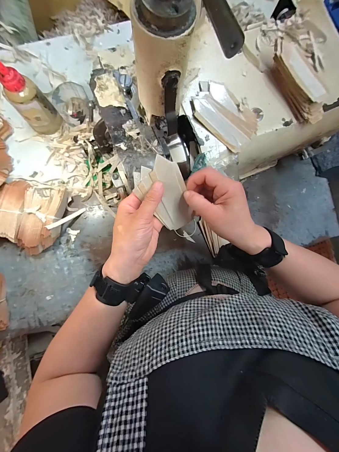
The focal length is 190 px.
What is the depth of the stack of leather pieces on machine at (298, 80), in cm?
30.9
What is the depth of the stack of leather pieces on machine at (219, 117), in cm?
30.5
